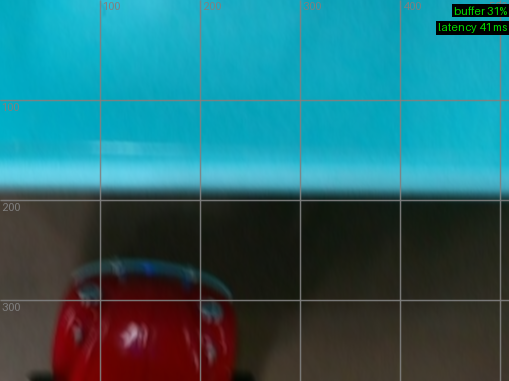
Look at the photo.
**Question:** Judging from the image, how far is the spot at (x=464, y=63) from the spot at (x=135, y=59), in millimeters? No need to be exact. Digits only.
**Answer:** 111

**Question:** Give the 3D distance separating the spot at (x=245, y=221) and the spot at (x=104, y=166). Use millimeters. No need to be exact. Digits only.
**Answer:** 105

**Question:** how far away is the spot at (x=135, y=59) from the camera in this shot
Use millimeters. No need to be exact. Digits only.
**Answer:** 185

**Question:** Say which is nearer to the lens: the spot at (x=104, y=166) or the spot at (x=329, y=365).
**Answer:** spot at (x=104, y=166)

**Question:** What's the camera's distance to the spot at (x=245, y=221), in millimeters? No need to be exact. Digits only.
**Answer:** 196

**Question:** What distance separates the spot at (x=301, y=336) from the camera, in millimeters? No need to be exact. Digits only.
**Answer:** 200

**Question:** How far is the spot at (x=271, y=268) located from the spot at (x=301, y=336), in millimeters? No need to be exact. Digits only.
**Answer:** 26

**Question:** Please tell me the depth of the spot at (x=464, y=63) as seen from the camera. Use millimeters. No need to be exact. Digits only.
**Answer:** 202

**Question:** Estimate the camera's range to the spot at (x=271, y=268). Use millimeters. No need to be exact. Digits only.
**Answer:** 198

